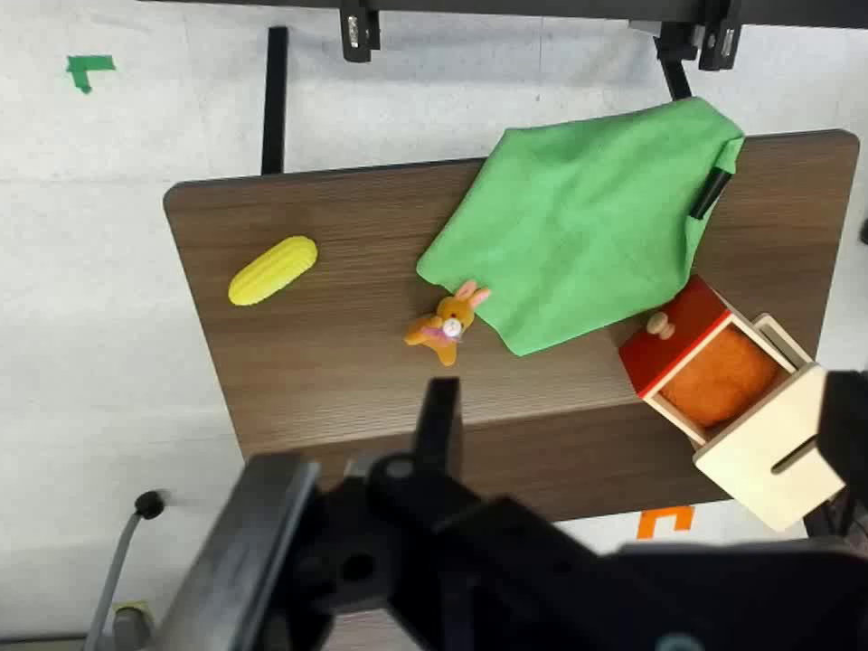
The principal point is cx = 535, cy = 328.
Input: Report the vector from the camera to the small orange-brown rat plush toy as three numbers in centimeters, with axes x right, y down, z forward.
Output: (-9.2, 0.3, 63.0)
